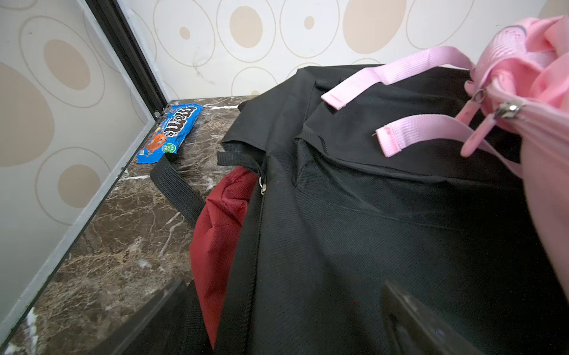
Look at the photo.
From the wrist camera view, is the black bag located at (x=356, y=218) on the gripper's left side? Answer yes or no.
No.
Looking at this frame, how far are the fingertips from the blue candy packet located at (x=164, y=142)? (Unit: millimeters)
I estimate 269mm.
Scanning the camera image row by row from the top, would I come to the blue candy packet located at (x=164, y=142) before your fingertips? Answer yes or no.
Yes.
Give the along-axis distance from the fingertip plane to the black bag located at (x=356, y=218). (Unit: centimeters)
4.9cm.
